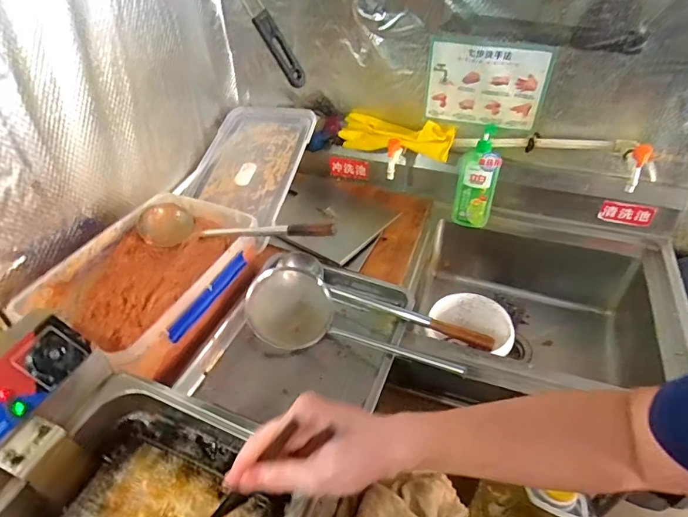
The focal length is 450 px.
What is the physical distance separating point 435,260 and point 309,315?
473mm

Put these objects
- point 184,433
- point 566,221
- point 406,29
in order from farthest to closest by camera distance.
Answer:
point 566,221 → point 406,29 → point 184,433

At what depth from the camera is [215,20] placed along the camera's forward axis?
1.035 meters

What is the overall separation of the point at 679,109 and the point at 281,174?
813 mm

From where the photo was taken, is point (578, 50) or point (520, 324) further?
point (520, 324)

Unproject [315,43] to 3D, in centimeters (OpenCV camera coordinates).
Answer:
(-6.5, -48.9, 101.6)

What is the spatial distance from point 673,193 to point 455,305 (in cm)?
49.7

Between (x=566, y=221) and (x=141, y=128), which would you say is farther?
(x=566, y=221)

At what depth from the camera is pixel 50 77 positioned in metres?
0.750

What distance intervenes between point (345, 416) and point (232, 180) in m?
0.848

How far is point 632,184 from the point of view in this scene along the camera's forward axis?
33.24 inches

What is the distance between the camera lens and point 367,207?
120.1 cm

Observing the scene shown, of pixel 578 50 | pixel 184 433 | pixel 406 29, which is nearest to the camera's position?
pixel 184 433

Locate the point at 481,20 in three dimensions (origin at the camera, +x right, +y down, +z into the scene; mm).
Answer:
(242, -420, 789)

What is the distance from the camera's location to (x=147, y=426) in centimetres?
62.6

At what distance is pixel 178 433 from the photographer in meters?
0.610

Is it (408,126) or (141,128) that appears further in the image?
(408,126)

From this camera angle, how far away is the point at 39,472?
19.68 inches

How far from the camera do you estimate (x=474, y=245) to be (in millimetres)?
1168

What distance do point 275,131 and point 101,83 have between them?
1.356ft

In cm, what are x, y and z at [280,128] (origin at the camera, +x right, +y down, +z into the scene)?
(-16.1, -33.0, 114.1)

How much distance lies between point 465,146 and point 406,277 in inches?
13.10

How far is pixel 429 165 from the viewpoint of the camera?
1126 millimetres
